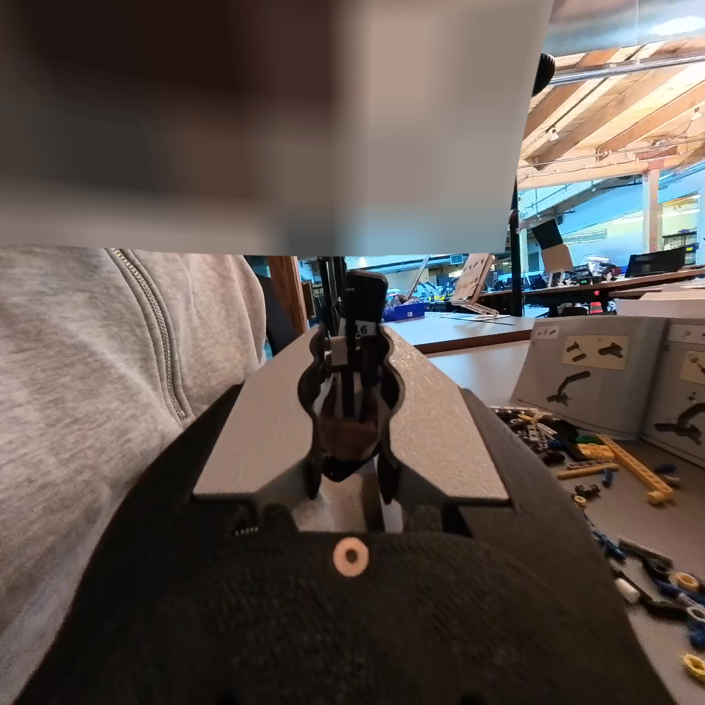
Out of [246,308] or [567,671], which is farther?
[246,308]

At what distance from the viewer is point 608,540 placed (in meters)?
0.194

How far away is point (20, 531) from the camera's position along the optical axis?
0.315 feet

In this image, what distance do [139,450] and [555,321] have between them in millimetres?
474

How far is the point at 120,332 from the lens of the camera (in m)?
0.162

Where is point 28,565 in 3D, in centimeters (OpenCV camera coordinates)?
(-10.7, 7.0, 9.7)

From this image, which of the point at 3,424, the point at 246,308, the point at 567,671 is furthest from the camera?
the point at 246,308

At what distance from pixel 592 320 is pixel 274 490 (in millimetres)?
413

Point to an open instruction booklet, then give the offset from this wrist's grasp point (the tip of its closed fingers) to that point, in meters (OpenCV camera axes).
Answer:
[595,378], offset (0.272, 0.043, 0.178)

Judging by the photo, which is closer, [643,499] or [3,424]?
[3,424]

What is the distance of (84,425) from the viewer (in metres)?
0.125

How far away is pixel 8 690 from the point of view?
10.0 centimetres

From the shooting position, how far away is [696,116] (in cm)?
441.6

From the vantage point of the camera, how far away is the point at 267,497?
6.4cm

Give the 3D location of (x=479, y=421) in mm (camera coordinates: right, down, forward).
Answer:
(35, 19, 81)

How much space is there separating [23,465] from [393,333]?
140 mm

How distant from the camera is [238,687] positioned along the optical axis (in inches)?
1.48

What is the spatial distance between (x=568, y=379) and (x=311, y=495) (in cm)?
39.8
